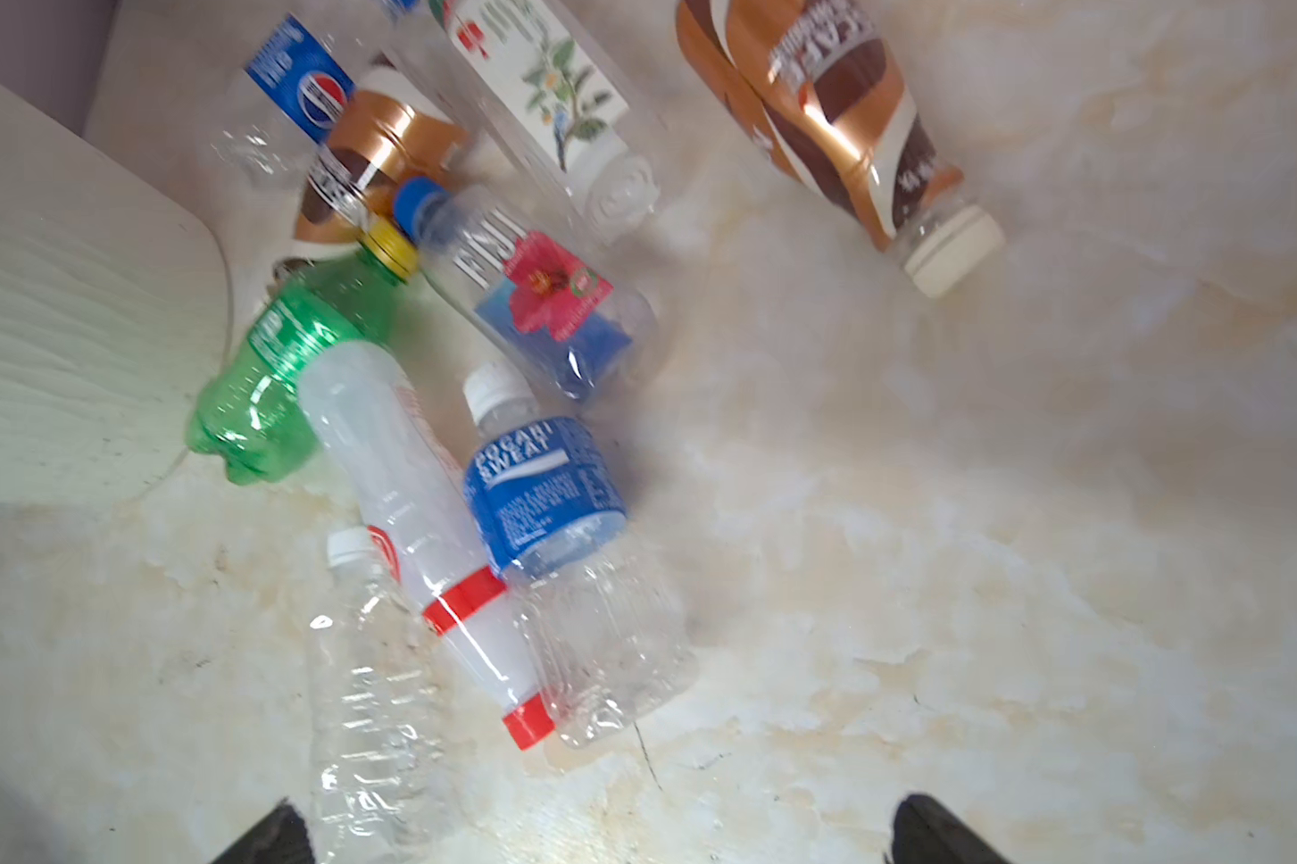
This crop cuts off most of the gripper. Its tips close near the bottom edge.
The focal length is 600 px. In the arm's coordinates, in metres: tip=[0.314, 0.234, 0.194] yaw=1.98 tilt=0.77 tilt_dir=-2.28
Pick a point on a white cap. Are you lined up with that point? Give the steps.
White cap: pixel (966, 239)
Spot straight below the gripper: (755, 701)
Error right in the picture ≈ 0.093 m
Error up in the picture ≈ 0.164 m
Picture right, in the arm's axes = (cos(yaw), sin(yaw)) = (cos(1.98), sin(1.98)) = (-0.398, 0.917)
Picture up, in the arm's axes = (-sin(yaw), cos(yaw)) = (-0.917, -0.398)
Move = error right × picture right + error up × picture up = 0.093 × (-0.398, 0.917) + 0.164 × (-0.917, -0.398) = (-0.187, 0.020) m
Goal = tip + move = (0.314, 0.234) + (-0.187, 0.020) = (0.127, 0.254) m
Distance to move = √((-0.187)² + 0.020²) = 0.188 m
Lined up (within 0.02 m)? 0.188 ≥ 0.02, so no
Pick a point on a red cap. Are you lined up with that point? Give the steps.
Red cap: pixel (526, 723)
Spot straight below the gripper: (755, 701)
Error right in the picture ≈ -0.095 m
Error up in the picture ≈ -0.009 m
Picture right, in the arm's axes = (cos(yaw), sin(yaw)) = (cos(1.98), sin(1.98)) = (-0.398, 0.917)
Picture up, in the arm's axes = (-sin(yaw), cos(yaw)) = (-0.917, -0.398)
Move = error right × picture right + error up × picture up = -0.095 × (-0.398, 0.917) + (-0.009) × (-0.917, -0.398) = (0.046, -0.084) m
Goal = tip + move = (0.314, 0.234) + (0.046, -0.084) = (0.360, 0.150) m
Distance to move = √(0.046² + (-0.084)²) = 0.096 m
Lined up (within 0.02 m)? 0.096 ≥ 0.02, so no
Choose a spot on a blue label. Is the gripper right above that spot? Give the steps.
Blue label: pixel (294, 68)
Spot straight below the gripper: (755, 701)
Error right in the picture ≈ -0.236 m
Error up in the picture ≈ 0.330 m
Picture right, in the arm's axes = (cos(yaw), sin(yaw)) = (cos(1.98), sin(1.98)) = (-0.398, 0.917)
Picture up, in the arm's axes = (-sin(yaw), cos(yaw)) = (-0.917, -0.398)
Move = error right × picture right + error up × picture up = -0.236 × (-0.398, 0.917) + 0.330 × (-0.917, -0.398) = (-0.209, -0.348) m
Goal = tip + move = (0.314, 0.234) + (-0.209, -0.348) = (0.105, -0.114) m
Distance to move = √((-0.209)² + (-0.348)²) = 0.406 m
Lined up (within 0.02 m)? 0.406 ≥ 0.02, so no
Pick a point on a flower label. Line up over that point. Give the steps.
Flower label: pixel (508, 35)
Spot straight below the gripper: (755, 701)
Error right in the picture ≈ -0.088 m
Error up in the picture ≈ 0.288 m
Picture right, in the arm's axes = (cos(yaw), sin(yaw)) = (cos(1.98), sin(1.98)) = (-0.398, 0.917)
Picture up, in the arm's axes = (-sin(yaw), cos(yaw)) = (-0.917, -0.398)
Move = error right × picture right + error up × picture up = -0.088 × (-0.398, 0.917) + 0.288 × (-0.917, -0.398) = (-0.229, -0.195) m
Goal = tip + move = (0.314, 0.234) + (-0.229, -0.195) = (0.085, 0.039) m
Distance to move = √((-0.229)² + (-0.195)²) = 0.301 m
Already lined up (within 0.02 m)? 0.301 ≥ 0.02, so no
